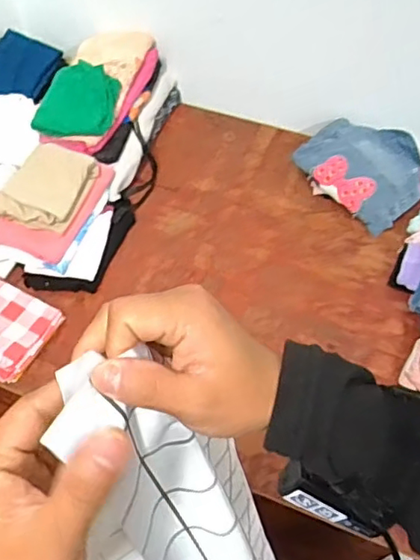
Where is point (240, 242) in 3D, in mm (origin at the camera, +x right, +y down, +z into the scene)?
(67, -84, 1340)

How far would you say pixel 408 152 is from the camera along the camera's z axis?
1.390 metres

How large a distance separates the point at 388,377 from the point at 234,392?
0.916 meters

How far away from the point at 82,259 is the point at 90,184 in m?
0.170

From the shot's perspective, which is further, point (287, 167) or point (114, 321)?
point (287, 167)

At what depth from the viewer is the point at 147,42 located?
1489 millimetres

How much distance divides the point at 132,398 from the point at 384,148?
1235 mm

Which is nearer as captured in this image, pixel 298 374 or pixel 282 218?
pixel 298 374

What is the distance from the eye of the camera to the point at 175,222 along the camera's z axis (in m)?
1.389

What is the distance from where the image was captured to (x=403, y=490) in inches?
12.52

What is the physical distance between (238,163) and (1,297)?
25.93 inches

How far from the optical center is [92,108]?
4.409 ft

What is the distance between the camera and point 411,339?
121.0cm

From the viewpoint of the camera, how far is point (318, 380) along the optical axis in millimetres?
313

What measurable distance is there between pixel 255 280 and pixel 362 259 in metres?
0.242

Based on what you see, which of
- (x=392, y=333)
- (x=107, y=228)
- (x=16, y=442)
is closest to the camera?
(x=16, y=442)

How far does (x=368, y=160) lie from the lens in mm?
1371

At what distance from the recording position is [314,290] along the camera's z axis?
51.88 inches

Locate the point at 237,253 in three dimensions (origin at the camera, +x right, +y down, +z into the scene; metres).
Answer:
(0.059, -0.058, 1.323)

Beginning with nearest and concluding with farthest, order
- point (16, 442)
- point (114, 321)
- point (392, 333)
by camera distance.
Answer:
point (16, 442), point (114, 321), point (392, 333)

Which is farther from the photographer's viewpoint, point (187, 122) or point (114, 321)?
point (187, 122)

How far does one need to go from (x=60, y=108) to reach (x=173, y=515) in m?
1.164

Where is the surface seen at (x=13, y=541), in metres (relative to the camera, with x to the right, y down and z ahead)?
(-0.080, 0.107, 0.234)
